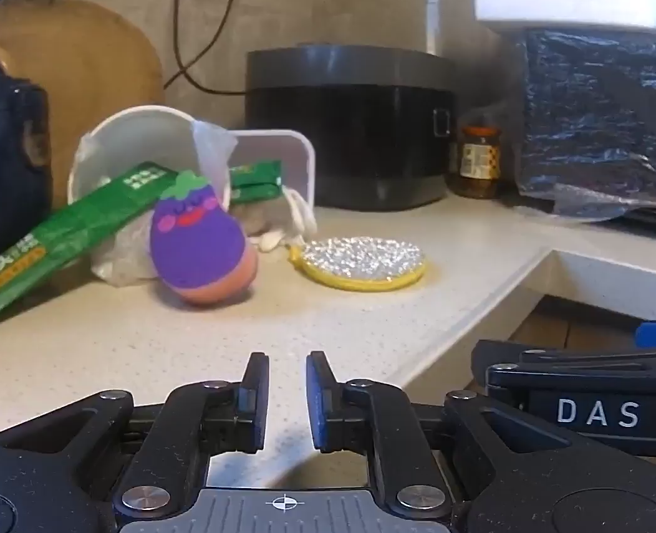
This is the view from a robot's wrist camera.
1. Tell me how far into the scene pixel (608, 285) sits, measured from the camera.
It's 42.9cm away.
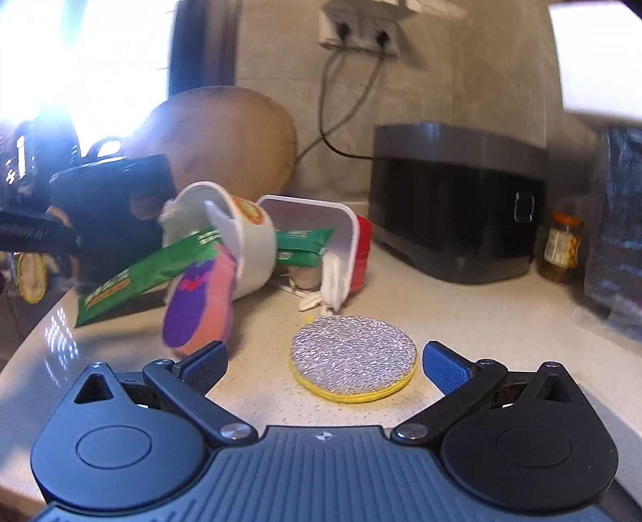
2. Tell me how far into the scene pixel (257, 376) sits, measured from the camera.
It's 23.3cm away.
